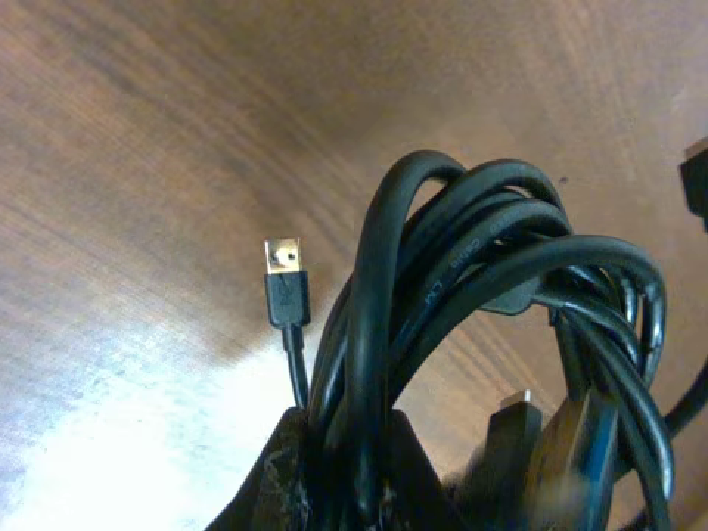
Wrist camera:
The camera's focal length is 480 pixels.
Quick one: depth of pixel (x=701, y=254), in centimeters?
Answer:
40.0
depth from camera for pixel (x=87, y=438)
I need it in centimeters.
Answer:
23.5
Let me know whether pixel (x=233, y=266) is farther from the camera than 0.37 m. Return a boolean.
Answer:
false
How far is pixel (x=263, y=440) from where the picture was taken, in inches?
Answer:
11.1
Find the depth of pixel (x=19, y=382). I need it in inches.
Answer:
8.2
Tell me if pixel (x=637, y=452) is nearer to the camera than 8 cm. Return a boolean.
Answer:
false
